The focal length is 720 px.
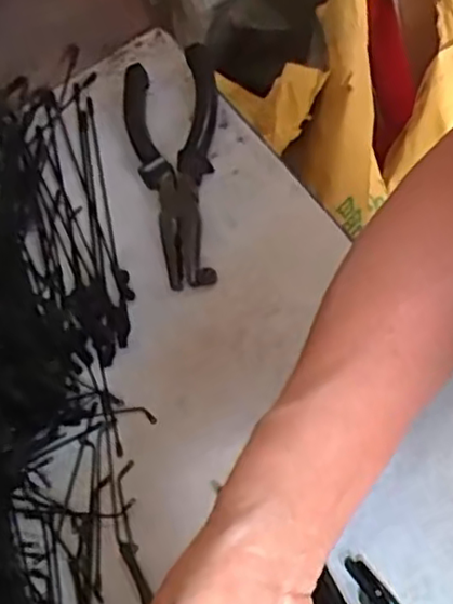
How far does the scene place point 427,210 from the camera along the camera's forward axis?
302mm

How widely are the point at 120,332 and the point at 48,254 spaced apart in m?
0.084

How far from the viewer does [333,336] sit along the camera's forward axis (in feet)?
0.907

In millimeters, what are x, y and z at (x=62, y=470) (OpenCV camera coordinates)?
(-82, 87, 380)

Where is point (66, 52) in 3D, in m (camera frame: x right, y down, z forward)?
(-0.105, -0.168, 0.538)

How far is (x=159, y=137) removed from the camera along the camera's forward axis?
1.590ft

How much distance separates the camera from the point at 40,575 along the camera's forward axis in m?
0.346

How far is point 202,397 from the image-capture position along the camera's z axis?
372 millimetres

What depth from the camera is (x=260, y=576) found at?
0.218 meters

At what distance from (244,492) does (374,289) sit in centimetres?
10.1

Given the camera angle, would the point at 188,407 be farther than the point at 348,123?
No

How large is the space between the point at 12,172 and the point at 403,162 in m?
0.530

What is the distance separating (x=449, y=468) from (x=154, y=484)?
14.3 centimetres

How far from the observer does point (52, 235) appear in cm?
47.2

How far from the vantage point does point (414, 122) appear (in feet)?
2.798

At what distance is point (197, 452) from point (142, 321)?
8.8 cm

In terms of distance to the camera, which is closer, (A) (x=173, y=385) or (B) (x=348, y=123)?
(A) (x=173, y=385)

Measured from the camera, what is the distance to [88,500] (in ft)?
1.187

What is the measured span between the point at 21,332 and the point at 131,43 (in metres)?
0.244

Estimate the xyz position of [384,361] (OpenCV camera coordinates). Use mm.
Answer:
(61, 23, 270)
